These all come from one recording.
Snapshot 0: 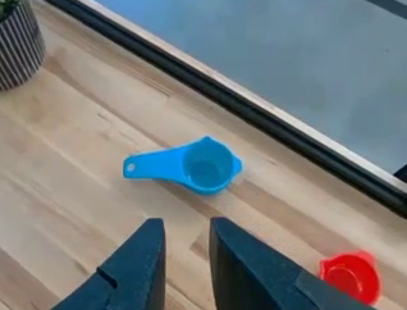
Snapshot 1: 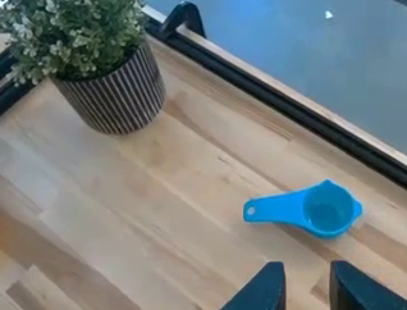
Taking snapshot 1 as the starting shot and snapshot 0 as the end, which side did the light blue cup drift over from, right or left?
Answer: right
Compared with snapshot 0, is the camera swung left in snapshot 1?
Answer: yes
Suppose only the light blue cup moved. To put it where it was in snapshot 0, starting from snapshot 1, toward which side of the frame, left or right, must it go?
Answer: left
